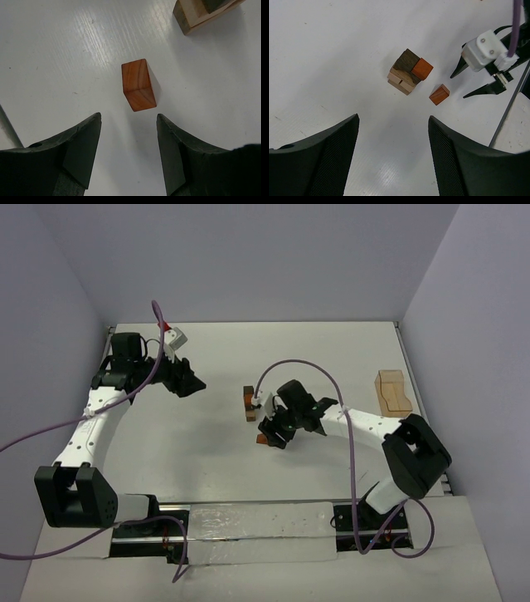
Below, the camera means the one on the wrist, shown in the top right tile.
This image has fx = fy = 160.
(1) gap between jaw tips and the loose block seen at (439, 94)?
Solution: I estimate 273mm.
